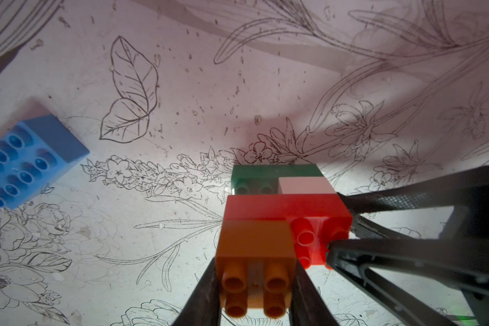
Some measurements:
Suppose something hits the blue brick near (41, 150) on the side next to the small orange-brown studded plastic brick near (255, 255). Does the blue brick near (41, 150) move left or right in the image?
left

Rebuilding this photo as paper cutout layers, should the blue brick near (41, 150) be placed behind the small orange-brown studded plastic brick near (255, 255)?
yes

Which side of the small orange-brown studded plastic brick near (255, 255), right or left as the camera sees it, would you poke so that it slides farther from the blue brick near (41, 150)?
left

